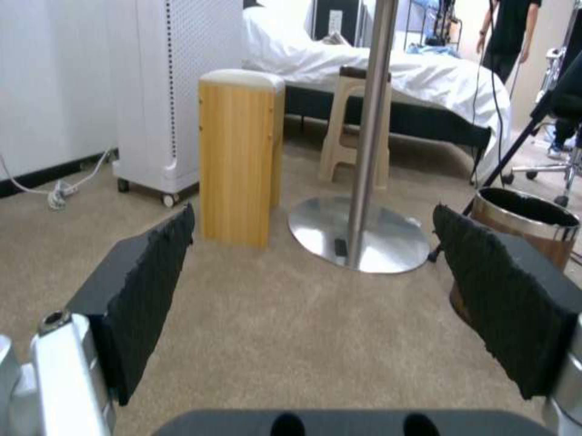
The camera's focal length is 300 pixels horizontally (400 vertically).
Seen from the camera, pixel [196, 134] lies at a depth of 1.24 m.
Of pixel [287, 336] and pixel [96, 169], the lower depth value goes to pixel [287, 336].
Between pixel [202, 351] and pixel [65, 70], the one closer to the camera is pixel [202, 351].
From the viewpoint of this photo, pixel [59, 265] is 0.84 m away.
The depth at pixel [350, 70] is 1.55 m.
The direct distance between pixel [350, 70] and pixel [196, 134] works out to 0.84 m.
